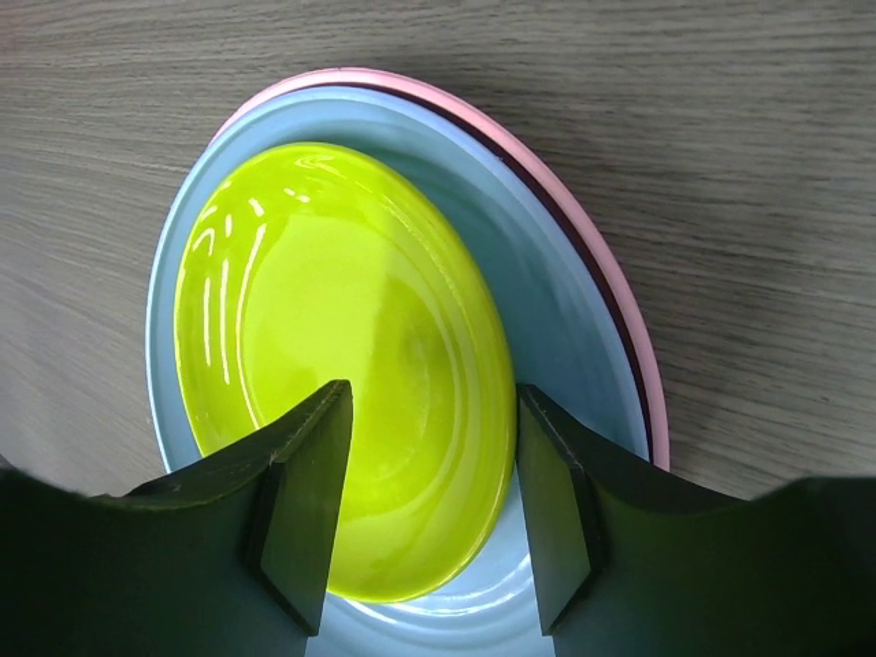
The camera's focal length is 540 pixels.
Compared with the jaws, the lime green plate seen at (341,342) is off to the left.
